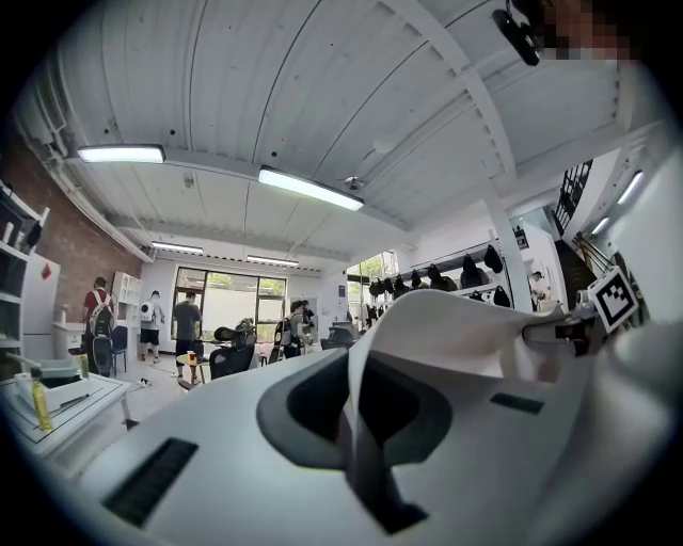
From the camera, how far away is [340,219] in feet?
8.82

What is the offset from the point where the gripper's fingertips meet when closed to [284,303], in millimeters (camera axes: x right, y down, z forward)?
(-1742, 859, 4277)

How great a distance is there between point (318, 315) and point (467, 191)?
185.76 inches

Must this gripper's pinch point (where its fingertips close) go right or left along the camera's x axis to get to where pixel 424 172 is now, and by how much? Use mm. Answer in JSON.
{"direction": "right", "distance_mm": 968}

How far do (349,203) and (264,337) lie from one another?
4.30 metres

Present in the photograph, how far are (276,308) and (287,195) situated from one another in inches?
126.87

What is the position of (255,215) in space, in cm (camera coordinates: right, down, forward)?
(-148.7, -92.6, 239.7)

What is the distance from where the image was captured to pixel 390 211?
2513 mm

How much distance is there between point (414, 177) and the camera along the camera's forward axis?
1.79 meters

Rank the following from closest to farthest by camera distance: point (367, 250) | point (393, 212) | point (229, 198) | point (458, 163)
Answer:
point (458, 163) < point (229, 198) < point (393, 212) < point (367, 250)

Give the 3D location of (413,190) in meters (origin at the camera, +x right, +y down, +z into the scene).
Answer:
(0.957, -1.142, 2.020)

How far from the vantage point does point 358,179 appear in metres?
1.45

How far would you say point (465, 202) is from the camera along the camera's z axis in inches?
76.11

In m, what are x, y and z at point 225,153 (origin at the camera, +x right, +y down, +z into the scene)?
(-1.271, -1.265, 1.245)

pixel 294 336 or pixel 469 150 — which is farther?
pixel 294 336

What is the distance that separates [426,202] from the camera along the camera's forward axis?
7.383 ft

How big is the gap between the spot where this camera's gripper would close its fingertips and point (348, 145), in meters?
1.85

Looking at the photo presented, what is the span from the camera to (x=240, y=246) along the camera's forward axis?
121.04 inches

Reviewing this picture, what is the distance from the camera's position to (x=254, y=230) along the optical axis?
2.83 meters

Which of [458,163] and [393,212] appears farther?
[393,212]

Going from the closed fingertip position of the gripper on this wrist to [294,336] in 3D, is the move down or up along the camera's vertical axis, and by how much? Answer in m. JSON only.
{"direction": "down", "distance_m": 0.846}

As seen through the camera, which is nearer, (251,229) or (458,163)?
(458,163)

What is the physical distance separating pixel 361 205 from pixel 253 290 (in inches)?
145.51

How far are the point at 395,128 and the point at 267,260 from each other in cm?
329.7

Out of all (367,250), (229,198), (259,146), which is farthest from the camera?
(367,250)

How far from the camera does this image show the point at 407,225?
279.4 centimetres

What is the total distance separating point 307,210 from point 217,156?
144.3 cm
